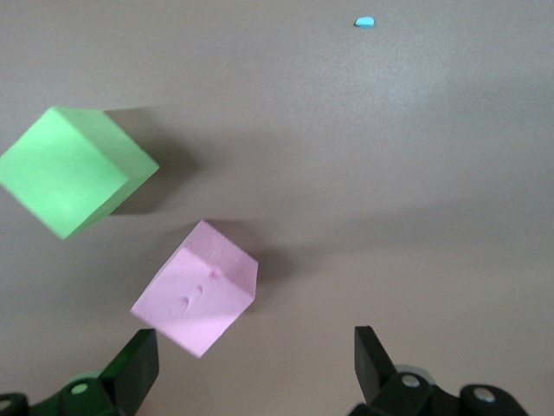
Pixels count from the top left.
the pink block measured width (centimeters): 6
the pink block camera range (centimeters): 23
